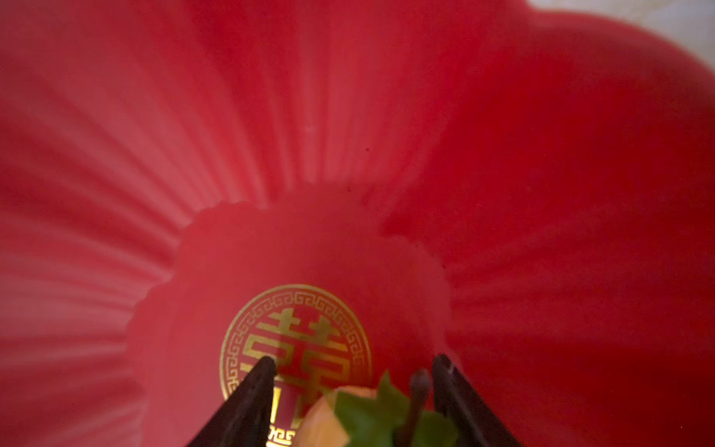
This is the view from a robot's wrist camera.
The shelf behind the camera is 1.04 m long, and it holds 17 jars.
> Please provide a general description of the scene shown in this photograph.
A red dish with a scalloped, ridged form fills most of the view, and a gold circular emblem with a Chinese double-happiness character decorates its base. At the bottom edge, two dark gripper fingers flank a yellow-orange object with a green leafy top and a brown stem. A pale surface is visible in the upper right corner.
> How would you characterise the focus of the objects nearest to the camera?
Soft and blurry.
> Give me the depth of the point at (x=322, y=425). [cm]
7.0
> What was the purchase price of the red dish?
The price of the red dish cannot be determined from the photograph.
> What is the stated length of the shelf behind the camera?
1.04 m.
